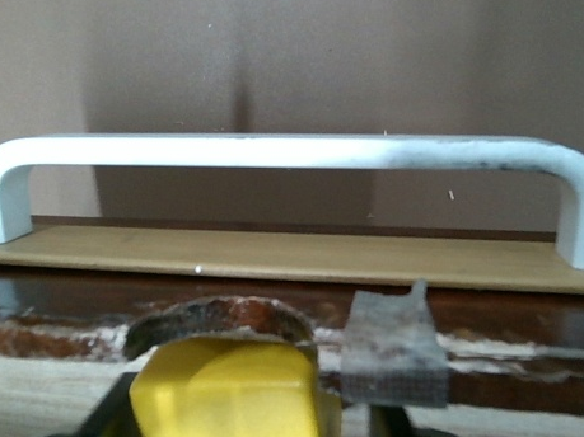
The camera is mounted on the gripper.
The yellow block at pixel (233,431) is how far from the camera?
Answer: 12.6 cm.
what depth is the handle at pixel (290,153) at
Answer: 12.0 cm.
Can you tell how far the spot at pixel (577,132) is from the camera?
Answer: 24.6 cm.
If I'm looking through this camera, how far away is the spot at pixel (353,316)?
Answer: 10.1 cm.
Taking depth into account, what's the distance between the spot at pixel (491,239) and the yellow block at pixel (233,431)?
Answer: 8.7 cm.
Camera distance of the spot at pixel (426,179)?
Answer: 26.6 cm.
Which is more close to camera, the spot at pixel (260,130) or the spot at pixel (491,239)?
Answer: The spot at pixel (491,239).
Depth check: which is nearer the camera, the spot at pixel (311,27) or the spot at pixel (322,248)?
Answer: The spot at pixel (322,248).
